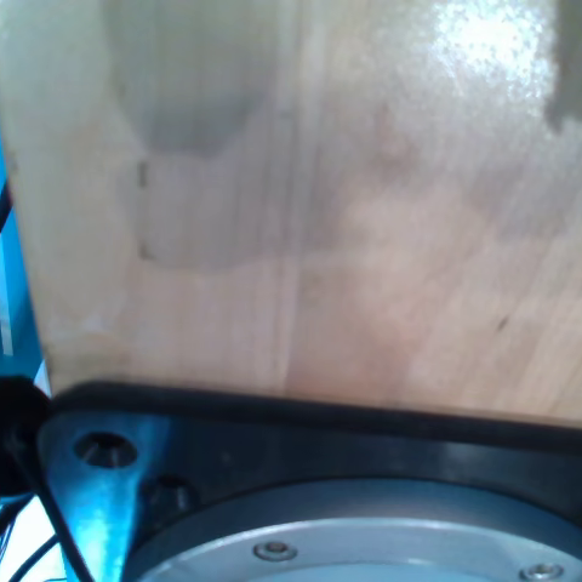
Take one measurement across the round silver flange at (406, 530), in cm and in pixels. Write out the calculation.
True span ≈ 8.3 cm
Endpoints: (166, 530), (581, 530)
Span in pixels = 581 - 166 = 415 px
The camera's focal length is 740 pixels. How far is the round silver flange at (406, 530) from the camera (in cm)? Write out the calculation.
Depth = focal length · true span / span in pixels = 740 · 8.3 / 415 = 14.8 cm
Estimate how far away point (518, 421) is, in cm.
14.2
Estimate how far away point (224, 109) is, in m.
0.098
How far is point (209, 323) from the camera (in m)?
0.125
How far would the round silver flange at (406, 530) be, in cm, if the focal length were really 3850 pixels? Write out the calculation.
Depth = focal length · true span / span in pixels = 3850 · 8.3 / 415 = 77.0 cm
